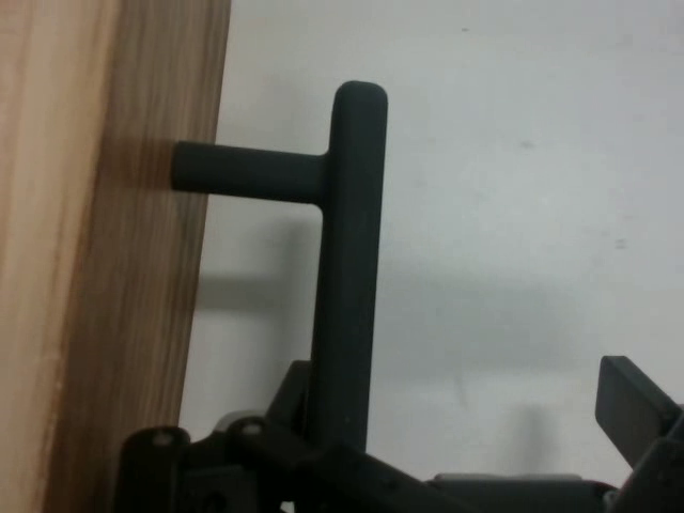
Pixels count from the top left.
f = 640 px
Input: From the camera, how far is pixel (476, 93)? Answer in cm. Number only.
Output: 25.8
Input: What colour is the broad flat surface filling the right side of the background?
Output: White or light grey
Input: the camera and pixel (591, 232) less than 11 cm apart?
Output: no
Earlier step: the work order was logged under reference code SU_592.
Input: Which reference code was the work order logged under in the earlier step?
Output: The work order was logged under reference code SU_592.
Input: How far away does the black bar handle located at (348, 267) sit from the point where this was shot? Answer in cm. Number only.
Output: 14.4
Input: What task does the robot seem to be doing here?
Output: The gripper seems to be moving in to grasp a handle fixed to a wooden panel.
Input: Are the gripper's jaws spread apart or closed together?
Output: Spread apart
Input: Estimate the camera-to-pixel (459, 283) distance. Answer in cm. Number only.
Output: 24.1
